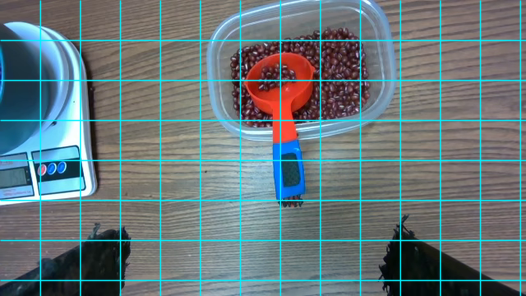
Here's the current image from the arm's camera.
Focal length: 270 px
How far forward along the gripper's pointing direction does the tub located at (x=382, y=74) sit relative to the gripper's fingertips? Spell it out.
six inches

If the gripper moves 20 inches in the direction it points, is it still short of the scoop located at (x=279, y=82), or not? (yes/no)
no

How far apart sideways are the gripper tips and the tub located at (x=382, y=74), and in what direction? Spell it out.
right by four inches

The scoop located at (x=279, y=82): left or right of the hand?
right

